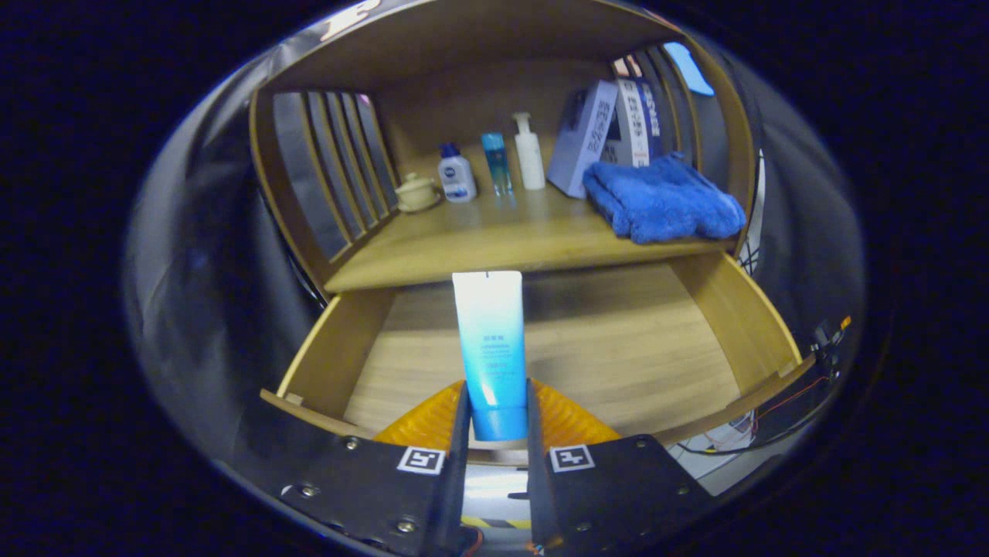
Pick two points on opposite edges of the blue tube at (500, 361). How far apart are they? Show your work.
True span ≈ 3.4 cm
Opposite edges: (462, 363), (526, 360)
Span in pixels = √((526 − 462)² + (363 − 360)²) = 64 px
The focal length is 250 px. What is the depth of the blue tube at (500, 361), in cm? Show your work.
Distance from the camera = focal length × true span ÷ span in pixels = 250 × 3.4 ÷ 64 = 13.3 cm
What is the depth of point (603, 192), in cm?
27.1
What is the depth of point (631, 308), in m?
0.311
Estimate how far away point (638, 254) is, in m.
0.228
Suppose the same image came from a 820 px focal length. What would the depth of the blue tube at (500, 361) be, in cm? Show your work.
Distance from the camera = focal length × true span ÷ span in pixels = 820 × 3.4 ÷ 64 = 43.6 cm
